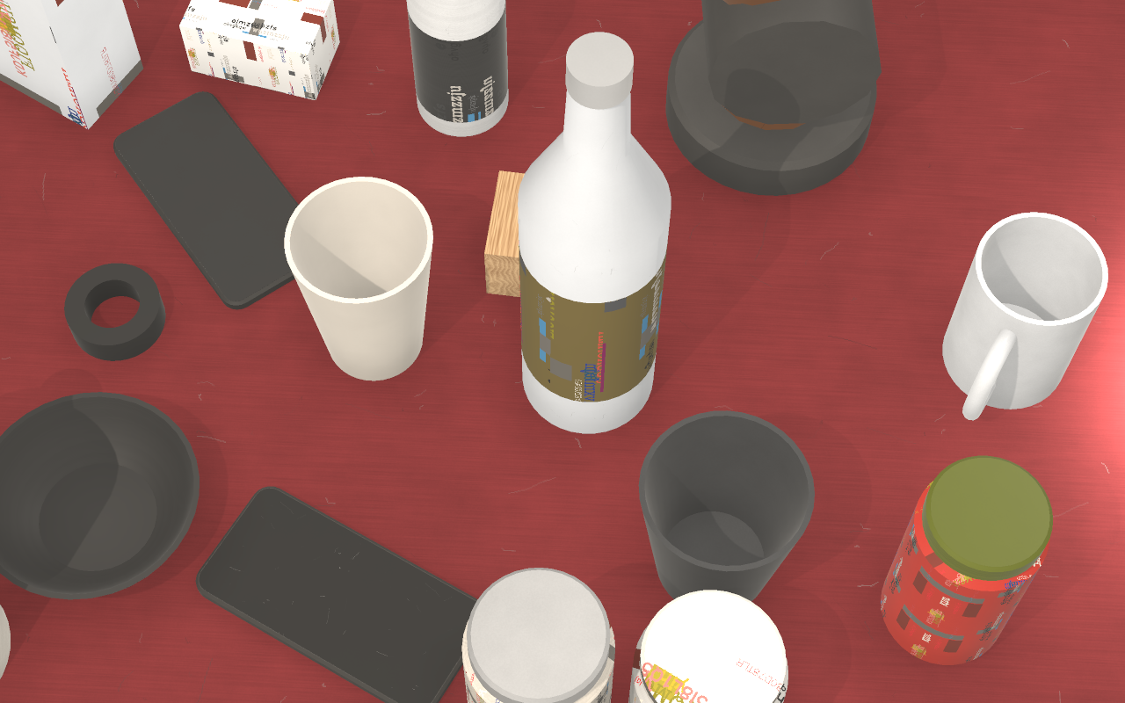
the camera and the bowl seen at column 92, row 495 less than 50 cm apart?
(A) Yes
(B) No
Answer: (B) No
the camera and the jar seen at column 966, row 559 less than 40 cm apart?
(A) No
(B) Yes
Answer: (A) No
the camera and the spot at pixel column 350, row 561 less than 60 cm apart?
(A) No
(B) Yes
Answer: (A) No
